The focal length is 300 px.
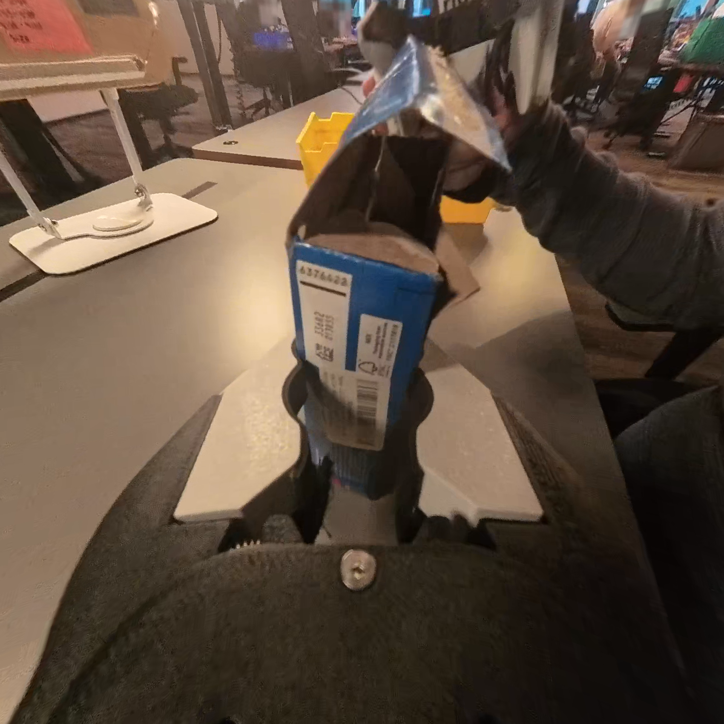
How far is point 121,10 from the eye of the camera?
359 mm

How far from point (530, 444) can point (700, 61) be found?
16.071ft

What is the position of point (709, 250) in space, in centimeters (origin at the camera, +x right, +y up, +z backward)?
(32.2, 10.3, -28.1)

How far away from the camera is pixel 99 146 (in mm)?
3027

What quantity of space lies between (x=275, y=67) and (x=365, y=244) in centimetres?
452.4

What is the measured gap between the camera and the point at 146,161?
204.2cm

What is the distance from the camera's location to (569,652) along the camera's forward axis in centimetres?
4.2

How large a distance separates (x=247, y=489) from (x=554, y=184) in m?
0.35

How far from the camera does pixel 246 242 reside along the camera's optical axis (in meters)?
0.41

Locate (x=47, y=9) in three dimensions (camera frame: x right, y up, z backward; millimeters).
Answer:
(-320, 358, -309)

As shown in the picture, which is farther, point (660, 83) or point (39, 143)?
point (660, 83)

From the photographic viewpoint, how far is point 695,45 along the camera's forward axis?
2.69 metres

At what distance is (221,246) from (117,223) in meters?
0.15

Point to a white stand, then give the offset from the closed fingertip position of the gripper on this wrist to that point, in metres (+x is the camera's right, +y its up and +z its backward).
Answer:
(113,231), offset (-0.336, 0.161, -0.258)

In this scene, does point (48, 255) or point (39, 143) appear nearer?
point (48, 255)

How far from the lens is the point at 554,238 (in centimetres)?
30.9

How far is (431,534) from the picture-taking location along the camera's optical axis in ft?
0.22

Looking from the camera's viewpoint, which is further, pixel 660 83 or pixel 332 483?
pixel 660 83
